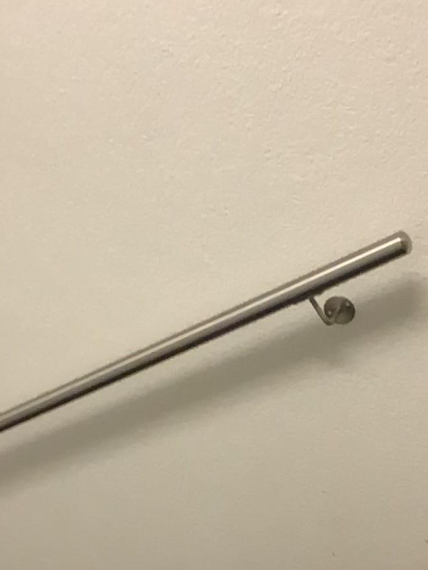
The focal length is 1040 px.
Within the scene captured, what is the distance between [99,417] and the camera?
2.32 m

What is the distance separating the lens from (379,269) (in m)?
1.85

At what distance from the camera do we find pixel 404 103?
1.72 m

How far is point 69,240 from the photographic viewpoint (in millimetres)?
2117

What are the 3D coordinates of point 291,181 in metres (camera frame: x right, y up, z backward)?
(0.14, 0.18, -1.87)

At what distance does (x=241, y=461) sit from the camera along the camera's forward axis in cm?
221

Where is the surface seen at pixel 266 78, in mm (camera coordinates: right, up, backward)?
(89, 349, -1799)

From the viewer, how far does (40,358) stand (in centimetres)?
230

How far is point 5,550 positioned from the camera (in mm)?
2659

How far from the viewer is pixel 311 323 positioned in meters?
1.98

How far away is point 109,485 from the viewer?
2408 mm

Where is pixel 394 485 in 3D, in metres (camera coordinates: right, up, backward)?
(0.36, -0.41, -2.08)
